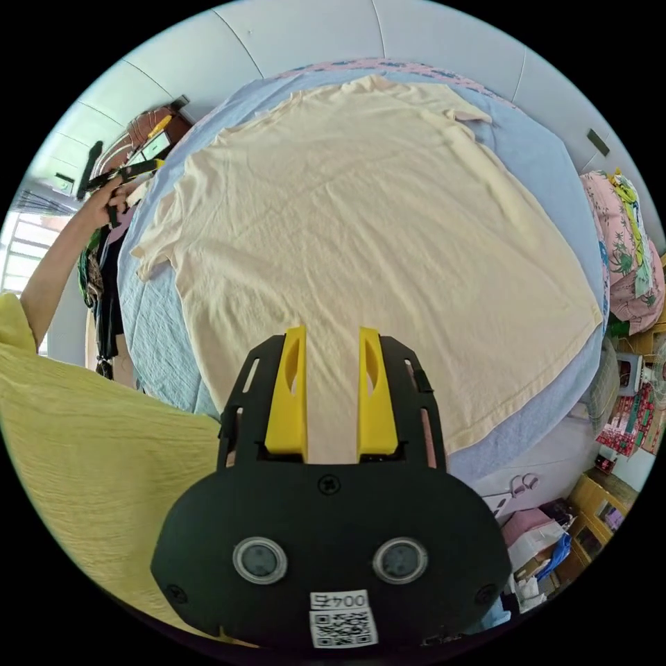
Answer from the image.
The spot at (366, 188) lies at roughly 20.6 centimetres from the camera.
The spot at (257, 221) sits 23.6 centimetres from the camera.
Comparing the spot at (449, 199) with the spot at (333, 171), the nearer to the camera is the spot at (449, 199).
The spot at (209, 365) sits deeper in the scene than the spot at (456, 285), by 5.0 centimetres.
